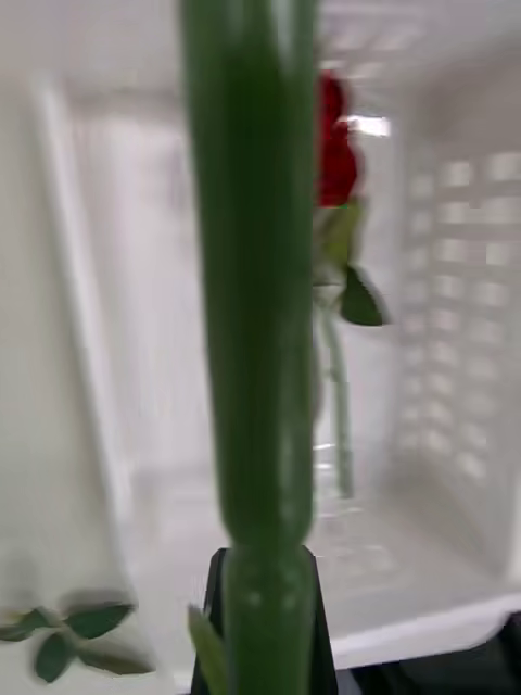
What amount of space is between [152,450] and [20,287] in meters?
0.148

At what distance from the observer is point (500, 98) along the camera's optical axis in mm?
248

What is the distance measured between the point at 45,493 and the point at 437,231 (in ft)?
1.152

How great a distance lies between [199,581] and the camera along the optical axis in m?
0.302

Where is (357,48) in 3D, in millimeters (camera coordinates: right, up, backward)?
(55, 160, -225)

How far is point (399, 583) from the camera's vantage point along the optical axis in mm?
292

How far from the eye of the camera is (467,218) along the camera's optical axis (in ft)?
0.935

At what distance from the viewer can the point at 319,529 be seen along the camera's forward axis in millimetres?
342

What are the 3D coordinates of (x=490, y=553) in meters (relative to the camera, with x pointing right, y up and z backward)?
(0.165, -0.143, -0.296)

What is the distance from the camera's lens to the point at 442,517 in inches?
13.02

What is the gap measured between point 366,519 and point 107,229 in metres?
0.294

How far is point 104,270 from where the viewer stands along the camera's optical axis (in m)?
0.286

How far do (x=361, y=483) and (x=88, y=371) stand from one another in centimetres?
23.6

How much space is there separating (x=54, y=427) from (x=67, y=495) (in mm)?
58

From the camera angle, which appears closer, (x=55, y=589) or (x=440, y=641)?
(x=55, y=589)

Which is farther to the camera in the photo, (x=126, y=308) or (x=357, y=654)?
(x=357, y=654)

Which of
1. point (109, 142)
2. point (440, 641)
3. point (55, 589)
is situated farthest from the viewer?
point (440, 641)

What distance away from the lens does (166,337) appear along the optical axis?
0.304 metres

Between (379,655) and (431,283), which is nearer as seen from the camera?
(431,283)

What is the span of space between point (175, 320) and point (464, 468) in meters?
0.240

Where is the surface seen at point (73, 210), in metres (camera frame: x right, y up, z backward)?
(-0.117, 0.090, -0.273)

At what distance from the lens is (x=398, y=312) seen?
32.2 centimetres

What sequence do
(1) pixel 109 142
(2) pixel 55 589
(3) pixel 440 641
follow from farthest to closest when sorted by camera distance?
(3) pixel 440 641
(2) pixel 55 589
(1) pixel 109 142
